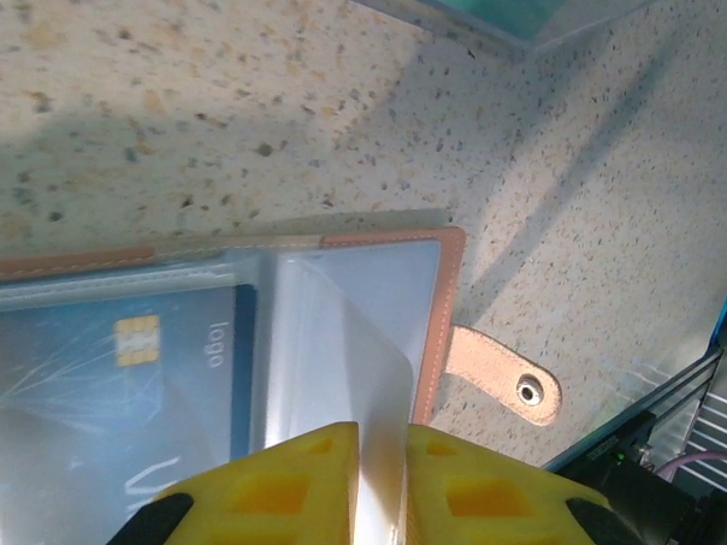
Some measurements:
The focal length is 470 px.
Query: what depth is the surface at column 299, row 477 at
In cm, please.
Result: 7.0 cm
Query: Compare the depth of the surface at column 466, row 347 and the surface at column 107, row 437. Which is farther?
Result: the surface at column 466, row 347
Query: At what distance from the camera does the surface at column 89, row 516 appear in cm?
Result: 10.5 cm
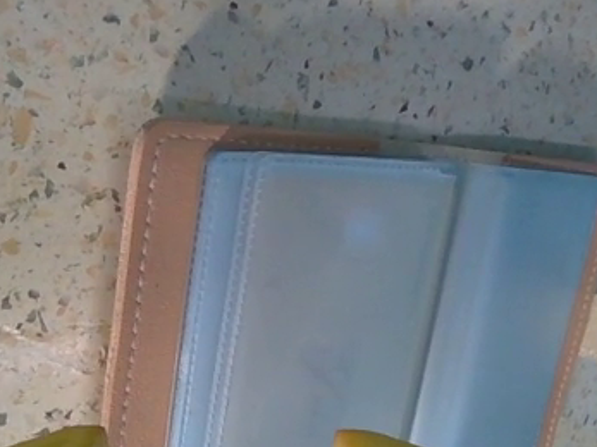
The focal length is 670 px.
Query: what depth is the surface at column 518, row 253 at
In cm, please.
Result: 17.9 cm
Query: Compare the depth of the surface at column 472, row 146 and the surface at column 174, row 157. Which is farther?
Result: the surface at column 472, row 146
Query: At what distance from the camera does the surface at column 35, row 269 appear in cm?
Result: 10.9 cm
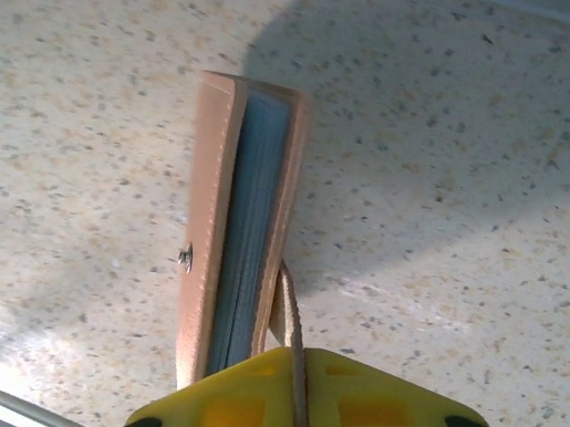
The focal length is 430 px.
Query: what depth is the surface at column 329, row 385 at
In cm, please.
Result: 7.2 cm
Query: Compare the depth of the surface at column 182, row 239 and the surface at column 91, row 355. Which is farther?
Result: the surface at column 91, row 355
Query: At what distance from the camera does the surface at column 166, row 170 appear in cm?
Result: 17.6 cm
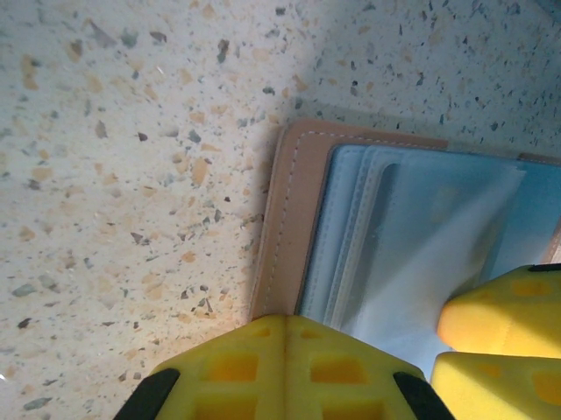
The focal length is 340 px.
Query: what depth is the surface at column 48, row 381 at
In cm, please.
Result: 7.1 cm
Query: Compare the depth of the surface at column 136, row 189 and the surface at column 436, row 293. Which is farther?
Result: the surface at column 436, row 293
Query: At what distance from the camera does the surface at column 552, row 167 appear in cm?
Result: 13.8 cm
